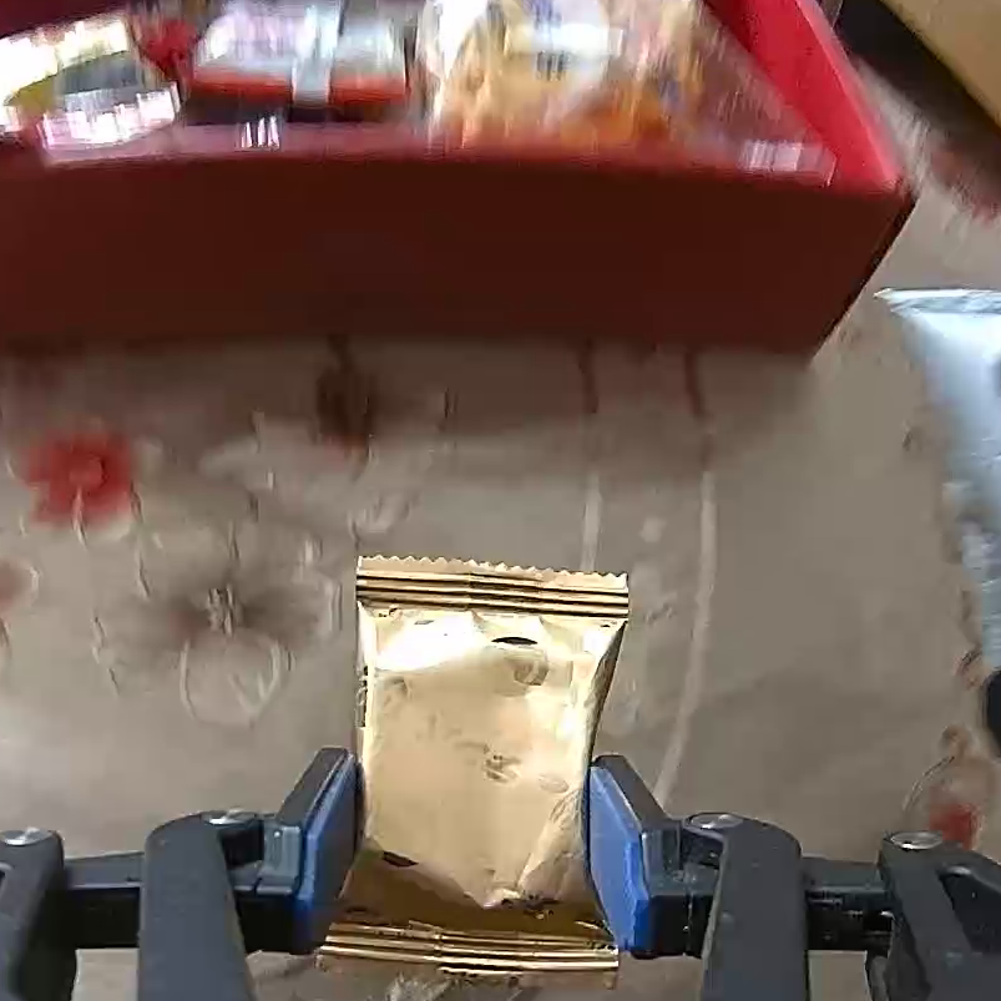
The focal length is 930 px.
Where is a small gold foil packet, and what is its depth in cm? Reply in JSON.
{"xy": [488, 670], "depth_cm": 15.1}
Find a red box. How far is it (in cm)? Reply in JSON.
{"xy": [342, 231], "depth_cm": 19.6}
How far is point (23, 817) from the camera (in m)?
0.18
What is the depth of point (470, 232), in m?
0.20
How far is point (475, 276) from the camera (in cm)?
21.3
